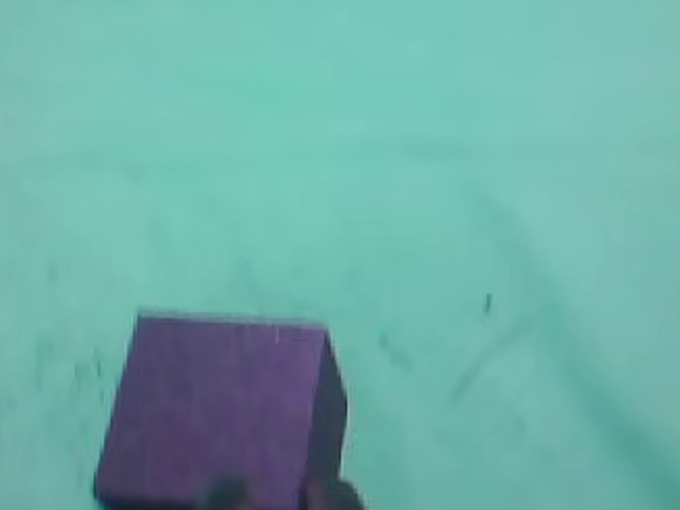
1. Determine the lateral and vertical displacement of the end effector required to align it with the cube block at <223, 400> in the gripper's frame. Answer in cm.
1.0 cm to the left, 7.8 cm down.
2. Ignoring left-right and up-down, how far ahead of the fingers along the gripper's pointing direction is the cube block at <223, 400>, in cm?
Approximately 13.8 cm.
